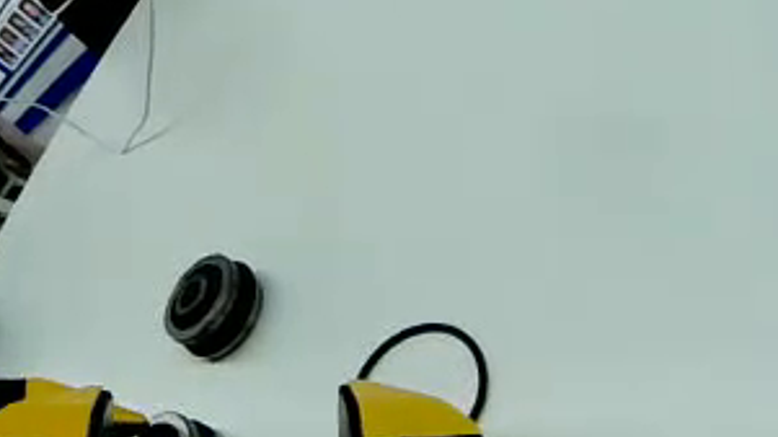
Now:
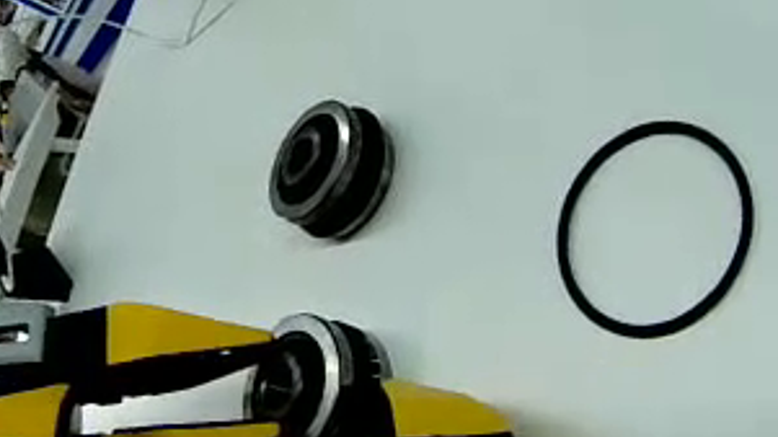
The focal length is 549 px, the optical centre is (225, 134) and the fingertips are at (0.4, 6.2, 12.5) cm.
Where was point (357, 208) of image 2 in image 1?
[226, 340]
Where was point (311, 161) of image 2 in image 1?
[197, 299]
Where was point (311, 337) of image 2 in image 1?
[174, 429]
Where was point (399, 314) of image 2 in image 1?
[244, 424]
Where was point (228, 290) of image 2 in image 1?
[120, 382]
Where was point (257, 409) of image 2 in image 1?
out of view
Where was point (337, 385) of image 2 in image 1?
out of view
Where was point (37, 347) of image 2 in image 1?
out of view
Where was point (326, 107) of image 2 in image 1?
[215, 259]
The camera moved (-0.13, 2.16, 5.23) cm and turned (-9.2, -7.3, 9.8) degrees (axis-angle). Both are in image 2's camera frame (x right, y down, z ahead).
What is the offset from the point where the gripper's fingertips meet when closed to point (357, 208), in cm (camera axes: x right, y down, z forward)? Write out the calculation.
Same point in image 1: (226, 340)
Lens distortion: small
With the camera's turn undone = (226, 340) rotated by (9.2, 7.3, -9.8) degrees = (321, 238)
Disparity in x = 321 - 357 = -36 px
Pixels from centre = 321 - 225 = 96 px
Depth = (focal length · move right - pixels from centre · move ahead) / disparity = (549 · (-0.13) - 96 · 5.23) / (-36) = (-71.37 - 502.08) / (-36) = -573.45 / (-36) = 15.9 cm
Right of the camera = (x - centre x) · depth / focal length = (357 - 225) · 15.9 / 549 = 3.8 cm
Down from the camera = (y - centre y) · depth / focal length = (208 - 134) · 15.9 / 549 = 2.1 cm
From the fingertips = (right, down, depth) - fingertips = (3.8, 2.1, 15.9) - (0.4, 6.2, 12.5) = (3.4, -4.1, 3.4) cm
Would closing now pinch that exact spot? no
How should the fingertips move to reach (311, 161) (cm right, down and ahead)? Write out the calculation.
Same point in image 1: (197, 299)
Lens distortion: too large to triangulate
Depth ≈ 16.4 cm
Right of the camera = (x - centre x) · depth / focal length = (311 - 225) · 16.4 / 549 = 2.6 cm
Down from the camera = (y - centre y) · depth / focal length = (161 - 134) · 16.4 / 549 = 0.8 cm
From the fingertips = (right, down, depth) - fingertips = (2.6, 0.8, 16.4) - (0.4, 6.2, 12.5) = (2.2, -5.4, 3.9) cm
Would closing now pinch that exact spot? no
